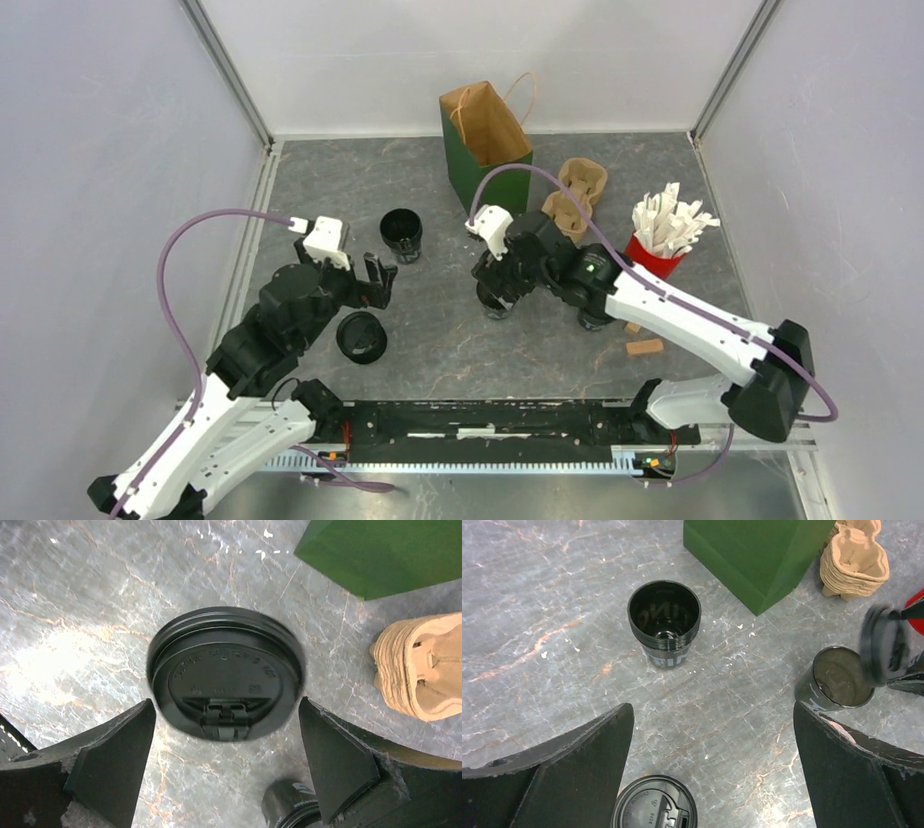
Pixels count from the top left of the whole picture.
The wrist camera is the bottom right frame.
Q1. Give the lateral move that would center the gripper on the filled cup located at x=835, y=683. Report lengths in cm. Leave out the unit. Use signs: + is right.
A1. +18.2

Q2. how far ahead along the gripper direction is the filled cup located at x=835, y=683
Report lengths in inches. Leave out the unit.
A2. 6.7

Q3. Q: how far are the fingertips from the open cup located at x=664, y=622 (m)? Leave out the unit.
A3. 0.294

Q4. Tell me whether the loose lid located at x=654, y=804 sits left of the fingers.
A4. yes

